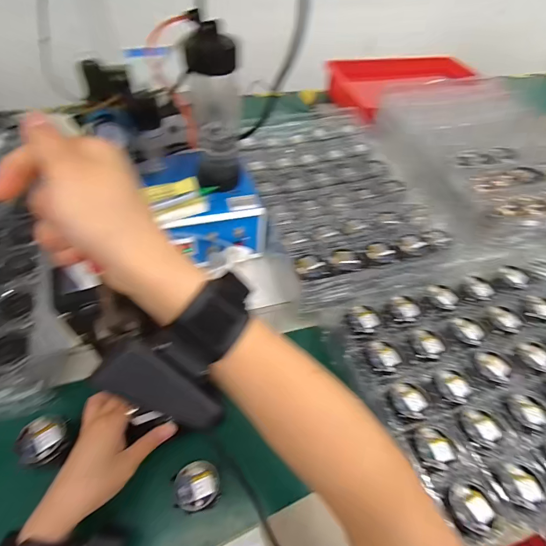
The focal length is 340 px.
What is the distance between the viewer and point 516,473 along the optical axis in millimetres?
365

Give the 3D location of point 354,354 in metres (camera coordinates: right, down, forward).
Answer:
(0.105, 0.105, 0.432)

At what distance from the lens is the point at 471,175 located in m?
0.629

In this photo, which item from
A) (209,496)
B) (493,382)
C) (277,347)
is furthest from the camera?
(493,382)

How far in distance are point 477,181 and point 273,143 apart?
1.279ft

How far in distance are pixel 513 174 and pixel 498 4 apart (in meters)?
1.377

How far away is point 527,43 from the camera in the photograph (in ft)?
4.697

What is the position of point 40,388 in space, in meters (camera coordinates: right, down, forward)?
(-0.274, 0.137, 0.386)

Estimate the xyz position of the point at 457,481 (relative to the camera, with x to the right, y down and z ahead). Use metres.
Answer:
(0.193, 0.218, 0.352)

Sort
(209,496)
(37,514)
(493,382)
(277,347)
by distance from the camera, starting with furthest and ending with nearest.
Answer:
(493,382) → (209,496) → (37,514) → (277,347)

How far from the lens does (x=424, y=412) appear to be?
39.3cm

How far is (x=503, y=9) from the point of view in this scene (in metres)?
1.470

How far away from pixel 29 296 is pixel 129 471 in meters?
0.263

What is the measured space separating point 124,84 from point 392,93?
591mm

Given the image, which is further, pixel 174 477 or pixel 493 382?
pixel 493 382

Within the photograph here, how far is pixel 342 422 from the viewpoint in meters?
0.206

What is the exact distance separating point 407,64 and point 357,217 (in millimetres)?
757

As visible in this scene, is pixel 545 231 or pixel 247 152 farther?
pixel 247 152

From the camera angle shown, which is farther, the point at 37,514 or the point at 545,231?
the point at 545,231

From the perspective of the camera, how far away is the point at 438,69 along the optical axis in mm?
1030

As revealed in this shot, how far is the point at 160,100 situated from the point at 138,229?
0.333 meters

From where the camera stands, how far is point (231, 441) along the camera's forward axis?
0.414m

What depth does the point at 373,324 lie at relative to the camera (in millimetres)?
464
